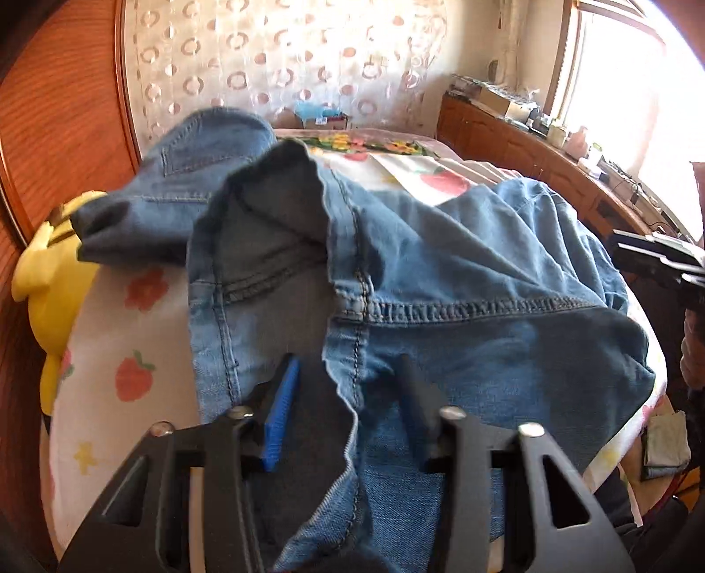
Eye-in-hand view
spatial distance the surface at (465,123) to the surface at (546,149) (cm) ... 74.8
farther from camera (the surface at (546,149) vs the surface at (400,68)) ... surface at (400,68)
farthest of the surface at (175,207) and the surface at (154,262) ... surface at (154,262)
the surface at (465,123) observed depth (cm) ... 155.6
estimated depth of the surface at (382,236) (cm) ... 11.6
